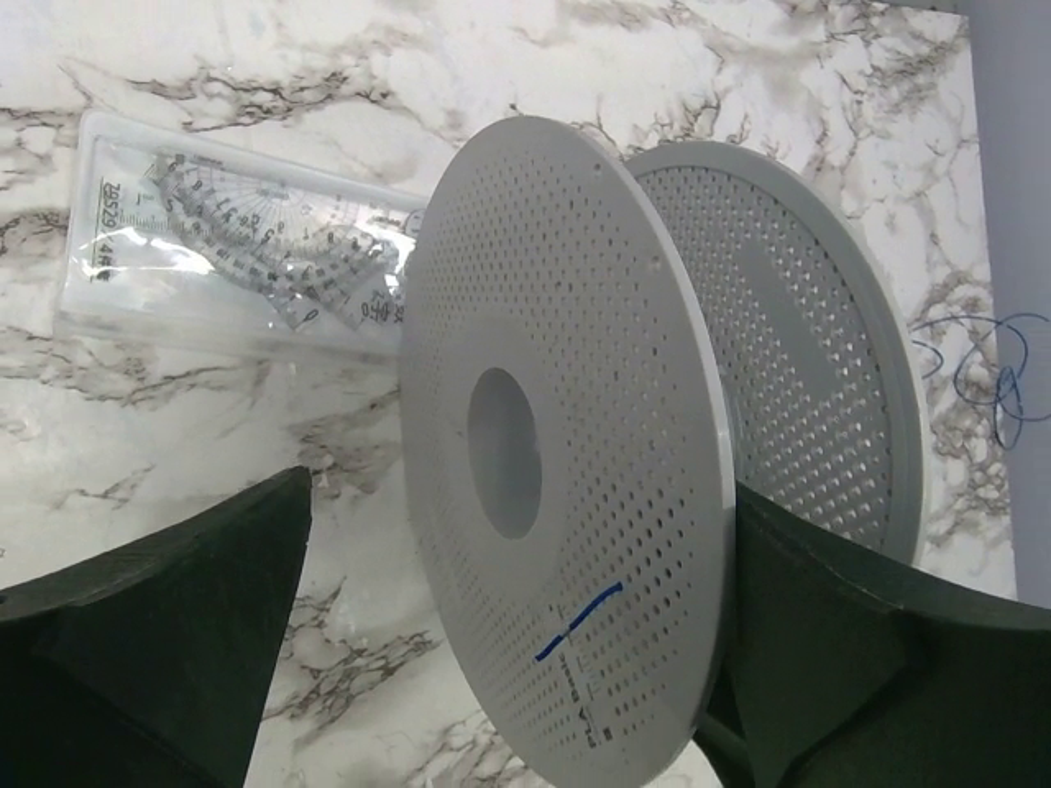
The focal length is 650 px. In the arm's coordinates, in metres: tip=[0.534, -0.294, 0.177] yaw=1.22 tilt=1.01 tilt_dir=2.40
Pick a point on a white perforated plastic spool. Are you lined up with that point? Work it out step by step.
White perforated plastic spool: at (564, 406)
Spot straight below the gripper: (332, 454)
Offset right in the image ≈ 0.021 m
Offset up in the image ≈ 0.017 m
Image right, in the arm's axes = (cos(yaw), sin(yaw)) = (cos(1.22), sin(1.22)) = (0.344, 0.939)
Image up, in the arm's axes = (-sin(yaw), cos(yaw)) = (-0.939, 0.344)
Move = offset right × image right + offset up × image up = 0.021 × (0.344, 0.939) + 0.017 × (-0.939, 0.344) = (-0.009, 0.026) m
New position = tip + move = (0.534, -0.294) + (-0.009, 0.026) = (0.525, -0.268) m
Distance to move = √((-0.009)² + 0.026²) = 0.028 m
Lined up (within 0.02 m)? 0.028 ≥ 0.02, so no
